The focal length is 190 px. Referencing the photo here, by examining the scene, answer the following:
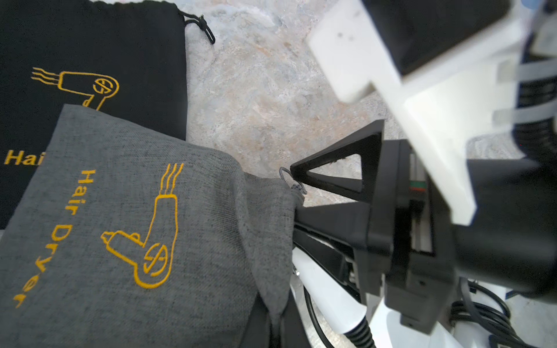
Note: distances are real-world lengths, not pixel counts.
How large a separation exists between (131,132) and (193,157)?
0.058m

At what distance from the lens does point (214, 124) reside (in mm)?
236

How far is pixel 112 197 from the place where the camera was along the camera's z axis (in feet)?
0.479

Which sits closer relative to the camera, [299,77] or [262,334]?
[262,334]

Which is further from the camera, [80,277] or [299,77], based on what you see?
[299,77]

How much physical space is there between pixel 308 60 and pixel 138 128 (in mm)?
253

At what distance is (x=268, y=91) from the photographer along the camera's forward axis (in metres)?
0.269

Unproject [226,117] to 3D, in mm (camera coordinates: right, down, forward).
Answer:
(-60, -70, 243)

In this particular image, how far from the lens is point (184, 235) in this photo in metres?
0.132

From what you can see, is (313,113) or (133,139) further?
(313,113)

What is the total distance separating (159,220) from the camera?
0.452ft

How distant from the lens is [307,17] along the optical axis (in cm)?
33.0

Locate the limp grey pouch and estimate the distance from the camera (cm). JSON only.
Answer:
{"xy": [135, 225], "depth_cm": 13.8}

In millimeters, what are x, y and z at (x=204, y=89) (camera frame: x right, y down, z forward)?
(-88, -104, 246)

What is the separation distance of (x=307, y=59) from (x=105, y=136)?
0.276 m

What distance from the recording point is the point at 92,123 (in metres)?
0.165

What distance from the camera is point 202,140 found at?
227 millimetres

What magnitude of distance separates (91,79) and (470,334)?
1.543 ft
